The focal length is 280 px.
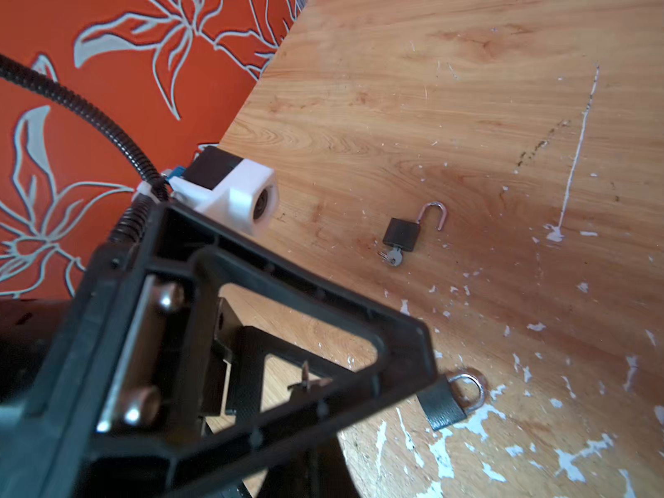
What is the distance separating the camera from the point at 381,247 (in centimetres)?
32.2

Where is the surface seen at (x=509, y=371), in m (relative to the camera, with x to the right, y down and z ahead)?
(0.139, 0.090, 0.237)

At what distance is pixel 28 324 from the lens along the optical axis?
0.311ft

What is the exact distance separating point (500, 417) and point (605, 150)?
0.762 feet

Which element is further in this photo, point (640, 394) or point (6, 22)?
point (6, 22)

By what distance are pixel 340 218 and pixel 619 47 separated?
0.312 metres

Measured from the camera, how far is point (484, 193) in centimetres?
29.5

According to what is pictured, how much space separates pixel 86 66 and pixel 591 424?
0.716m

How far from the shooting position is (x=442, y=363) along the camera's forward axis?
0.842 feet

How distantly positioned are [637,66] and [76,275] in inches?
32.55

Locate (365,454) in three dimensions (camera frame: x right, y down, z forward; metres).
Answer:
(0.028, 0.170, 0.256)

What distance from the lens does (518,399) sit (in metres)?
0.229

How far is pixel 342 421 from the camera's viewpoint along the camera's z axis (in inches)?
2.48

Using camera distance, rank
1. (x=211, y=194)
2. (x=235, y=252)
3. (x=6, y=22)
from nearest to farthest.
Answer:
(x=235, y=252), (x=211, y=194), (x=6, y=22)

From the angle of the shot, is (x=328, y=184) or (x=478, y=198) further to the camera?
(x=328, y=184)

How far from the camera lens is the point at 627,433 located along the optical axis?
20.2 cm

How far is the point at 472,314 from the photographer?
26.1 cm

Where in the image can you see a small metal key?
[306,379]
